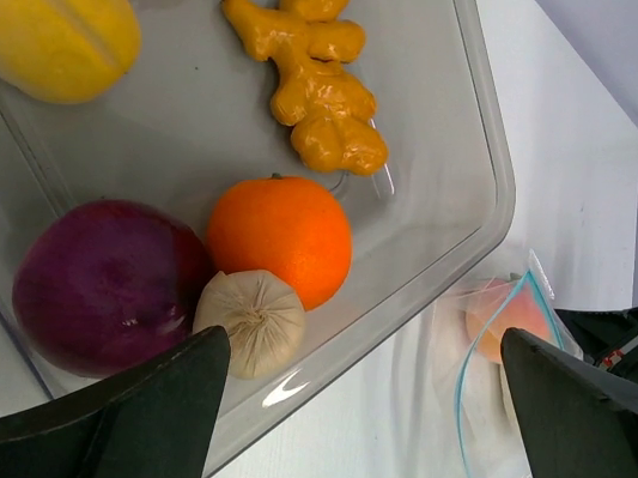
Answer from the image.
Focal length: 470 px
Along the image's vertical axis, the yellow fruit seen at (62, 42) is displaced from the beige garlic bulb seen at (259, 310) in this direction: up.
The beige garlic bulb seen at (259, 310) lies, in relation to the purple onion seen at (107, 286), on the right side of it in the image.
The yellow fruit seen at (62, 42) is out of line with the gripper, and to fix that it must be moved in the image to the right.
